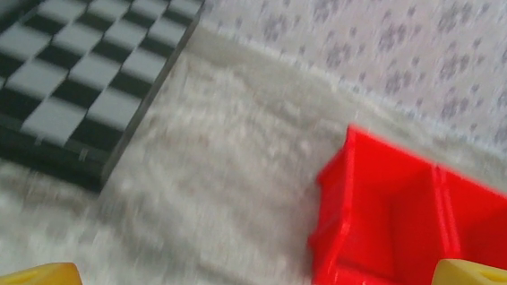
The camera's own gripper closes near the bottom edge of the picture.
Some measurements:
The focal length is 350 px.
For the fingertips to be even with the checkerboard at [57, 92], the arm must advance 26.6 centimeters.
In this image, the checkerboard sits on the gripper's left.
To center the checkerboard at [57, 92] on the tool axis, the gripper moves 19.5 centimeters left and 2.7 centimeters down.
